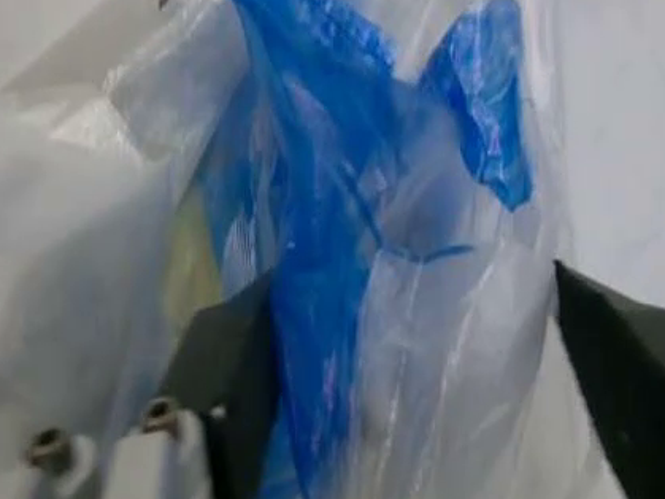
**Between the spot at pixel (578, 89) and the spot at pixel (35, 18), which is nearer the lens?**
The spot at pixel (578, 89)

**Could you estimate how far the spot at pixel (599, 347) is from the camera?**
4.5 in

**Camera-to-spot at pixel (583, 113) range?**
7.7 in

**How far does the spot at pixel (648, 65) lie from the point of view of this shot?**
7.5 in

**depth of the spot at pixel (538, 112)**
7.5 in

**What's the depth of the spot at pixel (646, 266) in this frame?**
7.5 in

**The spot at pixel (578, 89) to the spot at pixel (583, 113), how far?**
0.3 in

